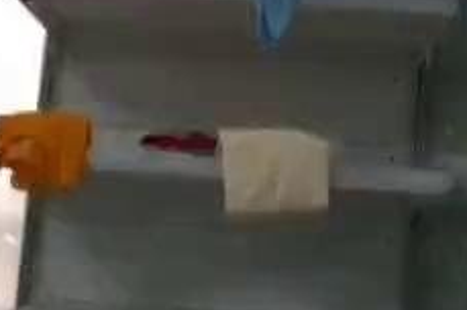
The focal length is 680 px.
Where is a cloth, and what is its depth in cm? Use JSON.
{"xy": [272, 158], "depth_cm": 123.8}
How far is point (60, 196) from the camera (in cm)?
162.0
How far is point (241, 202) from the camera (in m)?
1.233
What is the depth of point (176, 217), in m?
1.604
